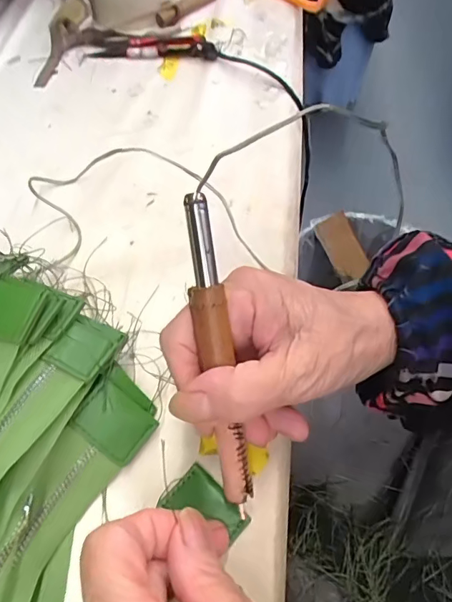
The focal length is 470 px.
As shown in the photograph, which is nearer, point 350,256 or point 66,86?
point 66,86

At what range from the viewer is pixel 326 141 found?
1.178m

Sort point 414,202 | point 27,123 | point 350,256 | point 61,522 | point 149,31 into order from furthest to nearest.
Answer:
point 414,202
point 350,256
point 149,31
point 27,123
point 61,522

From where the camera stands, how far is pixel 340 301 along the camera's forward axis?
203 mm

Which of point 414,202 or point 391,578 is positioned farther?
point 414,202

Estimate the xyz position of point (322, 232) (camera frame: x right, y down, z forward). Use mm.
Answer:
(164, -117, 795)

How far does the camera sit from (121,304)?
0.268 m

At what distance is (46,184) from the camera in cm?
31.9

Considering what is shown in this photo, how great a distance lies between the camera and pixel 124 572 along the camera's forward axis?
0.469ft

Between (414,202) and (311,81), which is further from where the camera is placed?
(414,202)

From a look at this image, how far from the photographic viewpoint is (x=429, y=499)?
0.967ft

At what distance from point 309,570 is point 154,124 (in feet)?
1.060

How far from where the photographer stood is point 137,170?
12.47 inches

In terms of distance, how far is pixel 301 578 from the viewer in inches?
11.70

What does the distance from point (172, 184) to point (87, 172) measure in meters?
0.062

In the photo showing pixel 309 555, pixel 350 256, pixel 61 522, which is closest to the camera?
pixel 61 522

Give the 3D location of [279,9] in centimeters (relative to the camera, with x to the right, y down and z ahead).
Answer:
(4.5, -24.5, 39.5)

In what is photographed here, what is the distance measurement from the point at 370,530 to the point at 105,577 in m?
0.221

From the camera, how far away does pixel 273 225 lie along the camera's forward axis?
0.291m

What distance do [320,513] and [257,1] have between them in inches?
16.48

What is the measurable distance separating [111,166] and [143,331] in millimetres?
131

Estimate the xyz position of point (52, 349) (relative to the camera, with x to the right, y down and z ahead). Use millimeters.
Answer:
(-77, 22, 209)

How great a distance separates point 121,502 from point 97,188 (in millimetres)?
201
